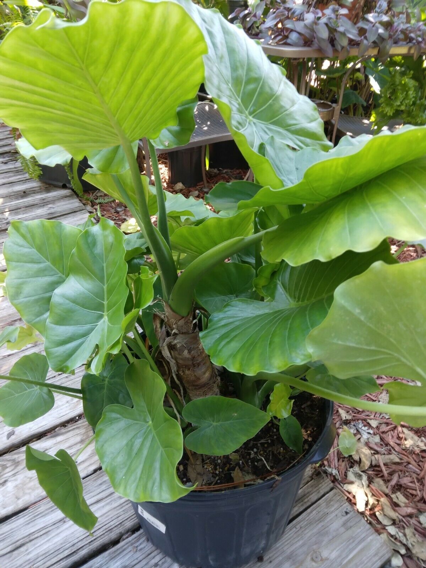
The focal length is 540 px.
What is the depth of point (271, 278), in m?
1.029
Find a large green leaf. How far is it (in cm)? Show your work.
Location: (282, 316)
Edge pixels: (213, 362), (386, 242)
Size in the image = sqrt((386 - 213)^2 + (362 - 242)^2) = 211 px
Real size: about 36.1 cm
Distance from the camera = focal length * real size / size in the image = 540 * 36.1 / 211 = 92.4 cm
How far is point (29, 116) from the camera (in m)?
0.757
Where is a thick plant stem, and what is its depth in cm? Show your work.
Location: (150, 228)
Edge pixels: (123, 140), (168, 296)
Size in the image = sqrt((168 - 123)^2 + (296 - 140)^2) = 162 px
Real size: about 28.5 cm
Distance from the camera = focal length * real size / size in the image = 540 * 28.5 / 162 = 95.0 cm
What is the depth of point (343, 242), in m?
0.718
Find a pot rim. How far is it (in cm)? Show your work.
Location: (271, 481)
Edge pixels: (180, 501), (331, 426)
Size in the image = sqrt((331 - 180)^2 + (501 - 426)^2) = 169 px
Real size: about 32.6 cm
Distance from the camera = focal length * real size / size in the image = 540 * 32.6 / 169 = 104.2 cm
